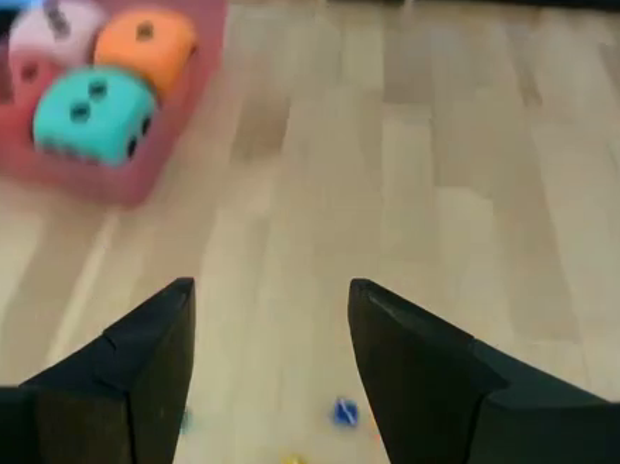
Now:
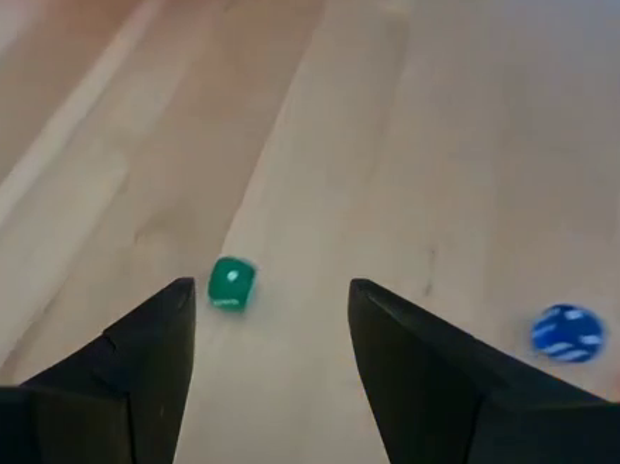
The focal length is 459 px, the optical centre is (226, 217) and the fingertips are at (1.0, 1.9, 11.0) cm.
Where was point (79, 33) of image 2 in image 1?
[66, 254]
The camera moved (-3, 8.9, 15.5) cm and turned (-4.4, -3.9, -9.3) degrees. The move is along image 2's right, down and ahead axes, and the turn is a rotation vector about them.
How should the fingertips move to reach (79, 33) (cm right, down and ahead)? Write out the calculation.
In image 1: (66, 254)
Lens distortion: small
Corrected for the turn = (66, 254) rotated by (4.4, 3.9, 9.3) degrees = (99, 195)
Parallax in y = 195 - 33 = 162 px
Pixels from centre = 195 - 217 = -22 px
Depth = (focal length × move down - pixels from centre × move ahead) / parallax = (459 × 8.9 - (-22) × 15.5) / 162 = (4085.1 - (-341)) / 162 = 4426.1 / 162 = 27.3 cm
Right of the camera ≈ -8.8 cm
Down from the camera ≈ -11.1 cm
From the fingertips = (right, down, depth) - fingertips = (-8.8, -11.1, 27.3) - (1.0, 1.9, 11.0) = (-9.8, -13.0, 16.3) cm
If I closed now, would that point be between the fingertips? no
